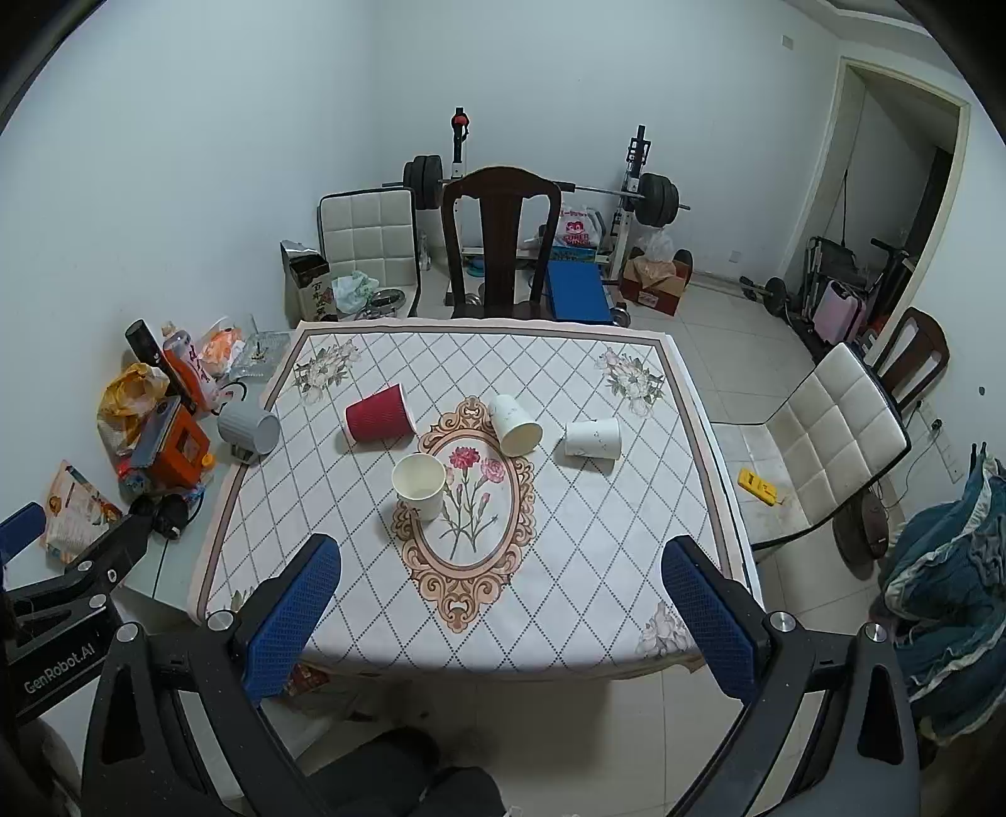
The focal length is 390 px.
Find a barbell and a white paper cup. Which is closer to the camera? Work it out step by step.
Barbell: at (658, 202), depth ~ 173.6 cm
White paper cup: at (519, 432), depth ~ 60.7 cm
Compare the depths: 60.7 < 173.6
Closer to the camera: white paper cup
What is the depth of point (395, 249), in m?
1.422
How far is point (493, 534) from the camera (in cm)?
55.7
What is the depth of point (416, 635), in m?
0.457
